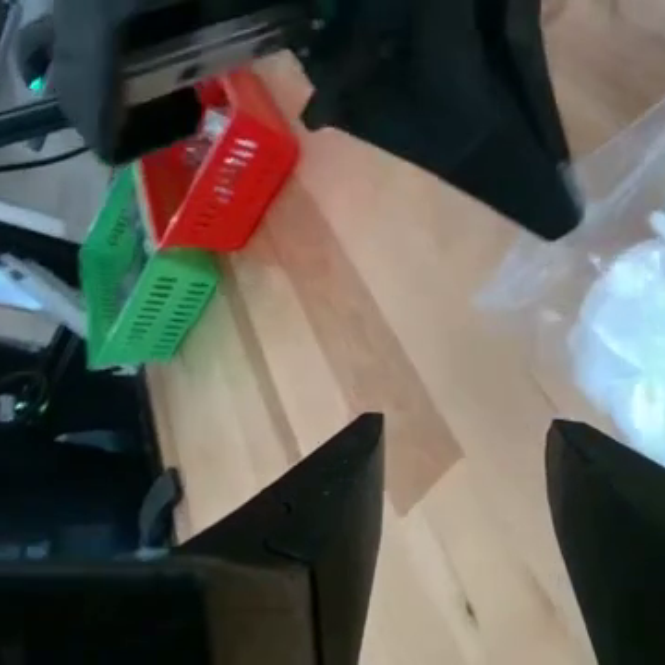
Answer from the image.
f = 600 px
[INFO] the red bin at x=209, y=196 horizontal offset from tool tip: Left 14 centimetres.
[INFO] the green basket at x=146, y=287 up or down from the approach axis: Down.
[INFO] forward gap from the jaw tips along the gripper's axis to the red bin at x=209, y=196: 29 centimetres.
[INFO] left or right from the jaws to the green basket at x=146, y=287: Left.
